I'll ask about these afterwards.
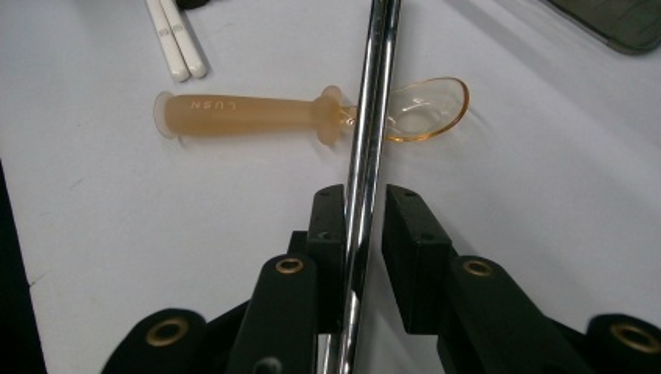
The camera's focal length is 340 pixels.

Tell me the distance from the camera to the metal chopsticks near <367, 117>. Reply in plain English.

Somewhere near 13.9cm.

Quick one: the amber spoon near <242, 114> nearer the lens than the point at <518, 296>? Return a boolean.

false

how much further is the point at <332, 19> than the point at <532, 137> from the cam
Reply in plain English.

Approximately 4.2cm.

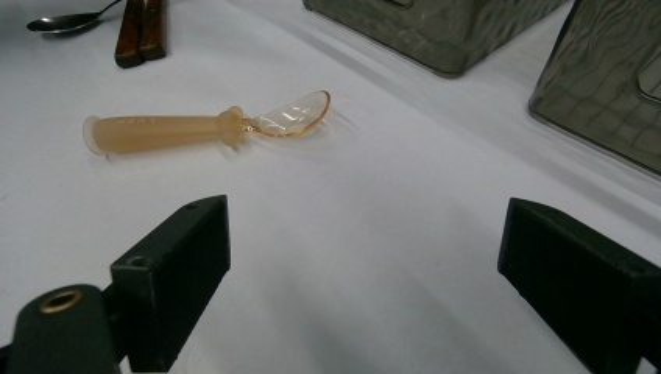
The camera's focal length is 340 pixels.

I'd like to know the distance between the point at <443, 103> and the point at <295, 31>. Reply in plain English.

Best guess: 12.7cm.

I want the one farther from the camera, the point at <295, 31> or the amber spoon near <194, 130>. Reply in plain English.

The point at <295, 31> is farther.

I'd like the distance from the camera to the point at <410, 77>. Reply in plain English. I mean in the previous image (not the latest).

Looks like 15.4cm.

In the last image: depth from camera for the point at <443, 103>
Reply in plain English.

18.8cm, roughly.

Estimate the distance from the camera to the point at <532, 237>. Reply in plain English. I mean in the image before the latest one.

Maybe 11.9cm.

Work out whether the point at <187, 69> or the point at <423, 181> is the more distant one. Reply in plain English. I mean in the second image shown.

It would be the point at <187, 69>.

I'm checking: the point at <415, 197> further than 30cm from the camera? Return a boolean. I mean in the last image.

false

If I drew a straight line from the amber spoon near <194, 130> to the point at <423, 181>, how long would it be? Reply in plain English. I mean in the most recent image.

About 12.1cm.

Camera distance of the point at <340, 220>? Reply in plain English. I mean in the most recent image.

The depth is 14.9cm.

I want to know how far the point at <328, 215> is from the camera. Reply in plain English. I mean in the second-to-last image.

Close to 8.8cm.

